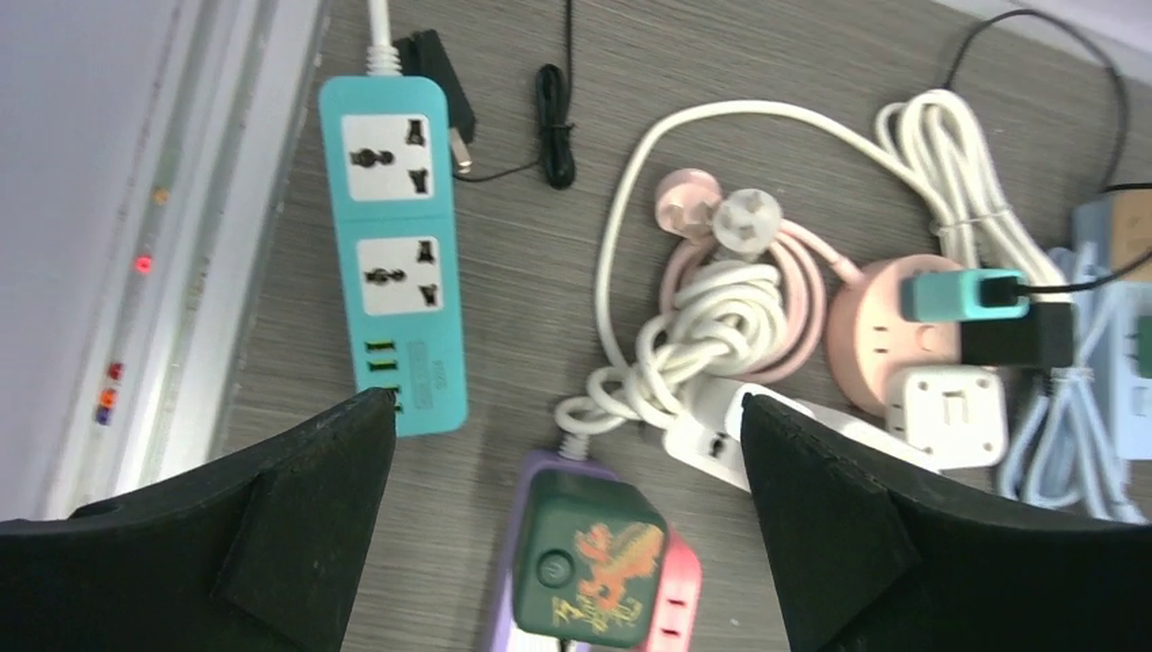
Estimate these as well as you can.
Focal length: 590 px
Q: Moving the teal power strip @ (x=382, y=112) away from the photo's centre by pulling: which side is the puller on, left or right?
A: Left.
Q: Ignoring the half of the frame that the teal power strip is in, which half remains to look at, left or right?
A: Right.
